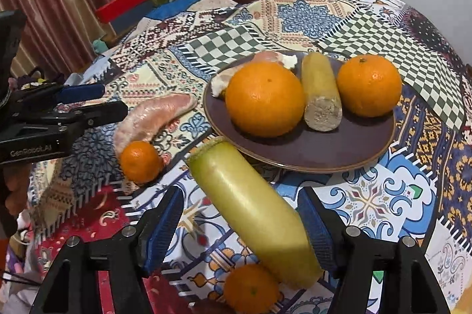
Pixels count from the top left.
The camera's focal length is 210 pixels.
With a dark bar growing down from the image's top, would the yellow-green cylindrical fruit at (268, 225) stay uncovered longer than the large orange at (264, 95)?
Yes.
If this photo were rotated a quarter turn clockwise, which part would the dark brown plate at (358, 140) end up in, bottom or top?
Bottom.
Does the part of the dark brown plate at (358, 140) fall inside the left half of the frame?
No.
